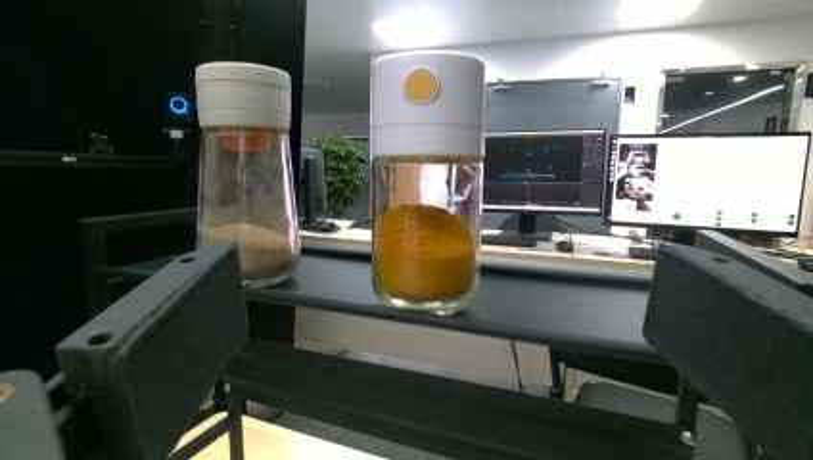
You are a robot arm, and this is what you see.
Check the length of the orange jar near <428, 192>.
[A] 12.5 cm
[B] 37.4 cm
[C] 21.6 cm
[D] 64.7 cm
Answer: [A] 12.5 cm
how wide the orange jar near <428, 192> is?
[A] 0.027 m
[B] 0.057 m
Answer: [B] 0.057 m
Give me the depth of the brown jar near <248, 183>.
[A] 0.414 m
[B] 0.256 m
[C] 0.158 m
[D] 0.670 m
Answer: [B] 0.256 m
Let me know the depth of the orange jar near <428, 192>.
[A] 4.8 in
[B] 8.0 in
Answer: [B] 8.0 in
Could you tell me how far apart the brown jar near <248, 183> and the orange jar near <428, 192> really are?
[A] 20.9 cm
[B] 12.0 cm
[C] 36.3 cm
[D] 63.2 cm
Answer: [B] 12.0 cm
